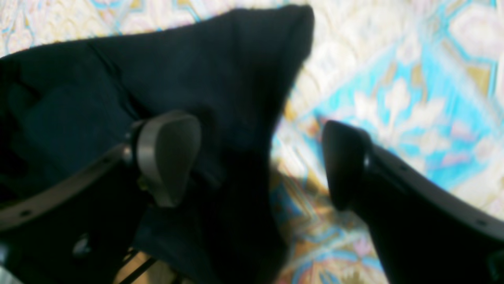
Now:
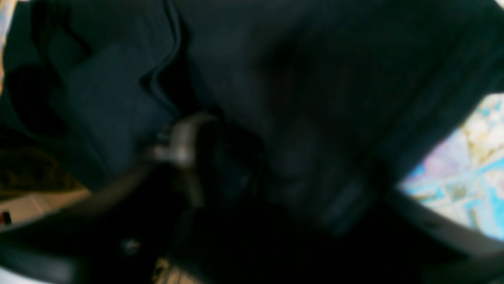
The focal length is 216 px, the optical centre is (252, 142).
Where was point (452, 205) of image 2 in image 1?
[286, 155]
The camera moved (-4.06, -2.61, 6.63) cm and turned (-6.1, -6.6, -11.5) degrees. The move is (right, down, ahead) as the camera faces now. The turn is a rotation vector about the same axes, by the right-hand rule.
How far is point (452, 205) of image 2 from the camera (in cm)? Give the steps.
Match in image 1: (286, 155)
Lens distortion: small
With the camera's turn undone = (286, 155) rotated by (6.1, 6.6, 11.5) degrees = (311, 141)
Shift in x = 311 - 452 = -141 px
Pixels from centre = 311 - 252 = 59 px
Depth = (focal length × move right - pixels from centre × move ahead) / shift = (216 × (-4.06) - 59 × 6.63) / (-141) = (-876.96 - 391.17) / (-141) = -1268.13 / (-141) = 9.0 cm
